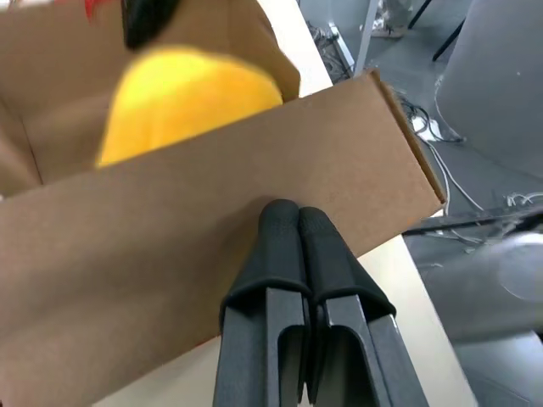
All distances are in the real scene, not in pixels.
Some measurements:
> distance the point at (37,298) and the point at (292,197)
7.6 centimetres
> distance the point at (288,167) and the point at (187,383)
9.8 centimetres
> distance the point at (87,308) and the point at (105,364)
1.5 centimetres
